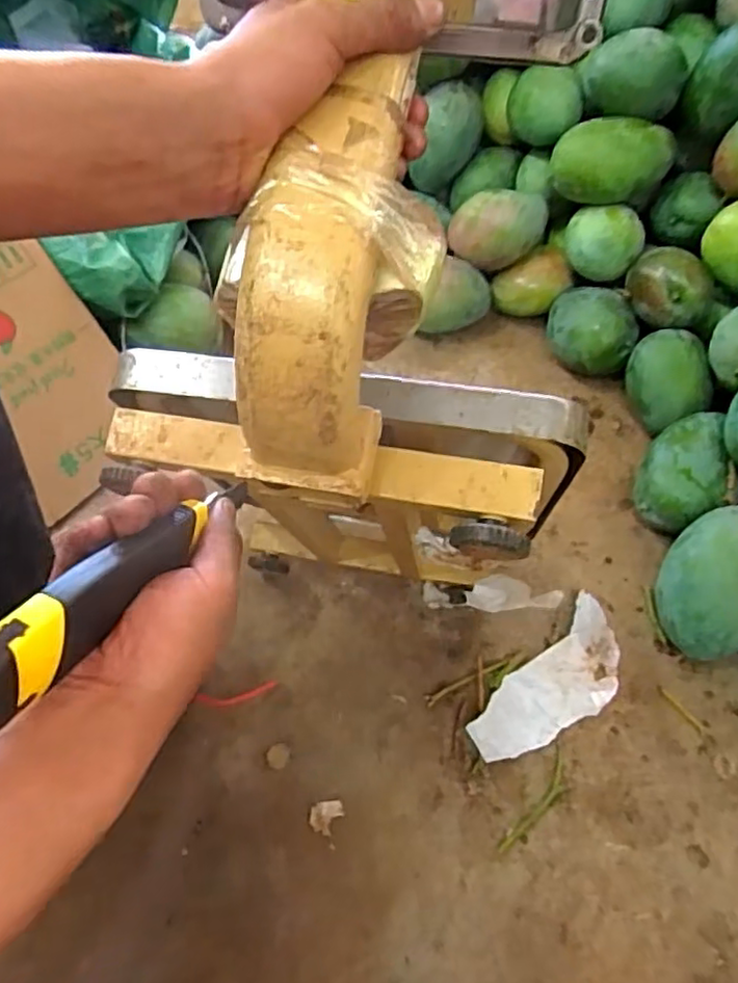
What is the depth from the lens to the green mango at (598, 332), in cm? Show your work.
Edges: (546, 332), (639, 332)
Real size across the line of sight ≈ 11.9 cm
Size in the image = 639 − 546 = 93 px
Focal length ≈ 680 px
Depth = focal length × real size / size in the image = 680 × 11.9 / 93 = 87.0 cm
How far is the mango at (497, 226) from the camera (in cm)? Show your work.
Edges: (446, 232), (545, 231)
Real size across the line of sight ≈ 13.3 cm
Size in the image = √((545 − 446)² + (232 − 231)²) = 99 px
Depth = focal length × real size / size in the image = 680 × 13.3 / 99 = 91.4 cm
